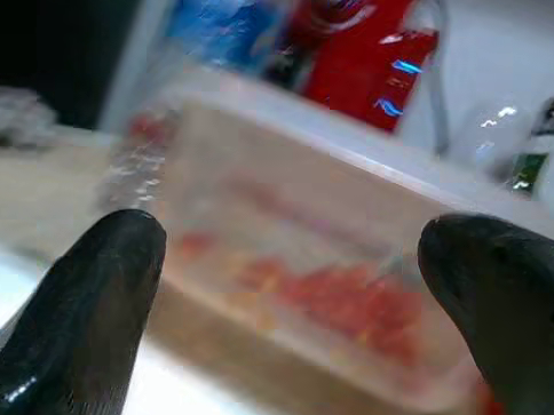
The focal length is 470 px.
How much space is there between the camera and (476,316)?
0.09m

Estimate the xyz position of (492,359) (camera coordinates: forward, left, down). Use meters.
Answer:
(0.081, -0.037, 0.026)

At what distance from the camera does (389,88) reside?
1.550 feet

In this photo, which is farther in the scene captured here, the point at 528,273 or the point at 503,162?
the point at 503,162

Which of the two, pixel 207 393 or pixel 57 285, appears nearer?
pixel 57 285

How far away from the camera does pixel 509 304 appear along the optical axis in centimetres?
7.6

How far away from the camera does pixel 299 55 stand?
1.655 ft

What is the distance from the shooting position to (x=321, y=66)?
0.47 metres

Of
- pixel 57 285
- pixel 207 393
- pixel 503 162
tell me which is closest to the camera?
pixel 57 285

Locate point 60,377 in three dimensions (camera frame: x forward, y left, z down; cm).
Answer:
(5.4, 2.6, 2.0)

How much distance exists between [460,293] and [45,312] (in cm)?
7.3

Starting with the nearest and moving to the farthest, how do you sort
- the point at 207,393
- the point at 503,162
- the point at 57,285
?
the point at 57,285 < the point at 207,393 < the point at 503,162

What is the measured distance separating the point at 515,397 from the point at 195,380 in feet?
0.29

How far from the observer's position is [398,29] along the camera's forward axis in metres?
0.45

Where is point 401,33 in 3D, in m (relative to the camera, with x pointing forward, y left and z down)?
(0.455, -0.122, -0.172)

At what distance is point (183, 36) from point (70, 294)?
195mm

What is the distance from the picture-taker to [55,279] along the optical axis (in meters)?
0.07

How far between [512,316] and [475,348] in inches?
0.60

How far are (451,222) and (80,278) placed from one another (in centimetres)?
7.1

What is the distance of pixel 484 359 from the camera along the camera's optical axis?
0.08 metres

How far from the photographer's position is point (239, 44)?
23.6cm

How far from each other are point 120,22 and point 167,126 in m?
0.67
